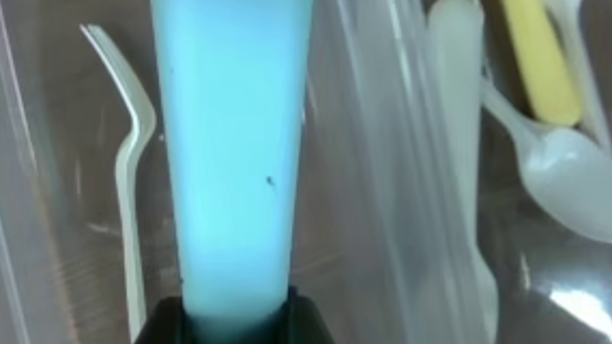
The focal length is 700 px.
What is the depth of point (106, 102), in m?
0.286
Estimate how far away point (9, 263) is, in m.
0.279
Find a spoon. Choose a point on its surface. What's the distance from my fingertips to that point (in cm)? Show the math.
Where the fingertips would meet: pixel (232, 330), depth ≈ 9.5 cm
Spoon: pixel (578, 190), depth ≈ 29.5 cm
Forward = object depth − fingertip depth = 29.5 − 9.5 = 20.0 cm
Right of the fingertips ≈ 14.5 cm
Down from the fingertips ≈ 1.2 cm
Straight-line distance = √(forward² + right² + down²) = √(20.0² + 14.5² + 1.2²) = 24.7 cm
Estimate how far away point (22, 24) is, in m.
0.282
